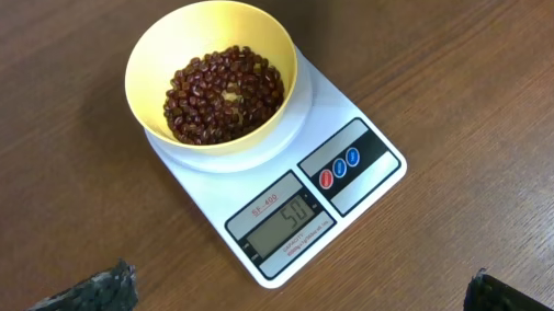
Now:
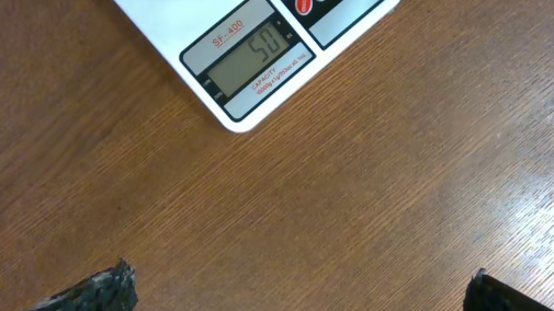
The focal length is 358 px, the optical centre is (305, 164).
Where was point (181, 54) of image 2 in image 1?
[226, 222]
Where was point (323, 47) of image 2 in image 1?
[342, 215]
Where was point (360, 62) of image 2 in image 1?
[374, 224]
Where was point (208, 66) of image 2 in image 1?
[248, 232]
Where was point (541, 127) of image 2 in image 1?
[543, 282]
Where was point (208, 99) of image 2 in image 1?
[246, 259]
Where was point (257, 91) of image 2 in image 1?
[287, 253]
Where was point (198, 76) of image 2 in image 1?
[238, 240]
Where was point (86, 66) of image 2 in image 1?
[146, 227]
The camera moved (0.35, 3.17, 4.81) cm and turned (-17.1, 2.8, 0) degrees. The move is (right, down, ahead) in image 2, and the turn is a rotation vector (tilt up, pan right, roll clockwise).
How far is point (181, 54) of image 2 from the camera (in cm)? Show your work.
Same point in image 1: (226, 222)
Lens distortion: small
With the camera's turn undone = (226, 222) rotated by (17.1, -2.8, 0) degrees = (208, 114)
Parallax in y = 114 - 54 = 60 px
Pixels from centre = 114 - 164 = -50 px
Depth = (focal length * move down - pixels from centre * move ahead) / parallax = (358 * 3.17 - (-50) * 4.81) / 60 = (1134.86 - (-240.5)) / 60 = 1375.36 / 60 = 22.9 cm
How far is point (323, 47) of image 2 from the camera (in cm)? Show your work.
Same point in image 1: (342, 215)
Lens distortion: small
With the camera's turn undone = (342, 215) rotated by (17.1, -2.8, 0) degrees = (324, 107)
Parallax in y = 107 - 47 = 60 px
Pixels from centre = 107 - 164 = -57 px
Depth = (focal length * move down - pixels from centre * move ahead) / parallax = (358 * 3.17 - (-57) * 4.81) / 60 = (1134.86 - (-274.17)) / 60 = 1409.03 / 60 = 23.5 cm
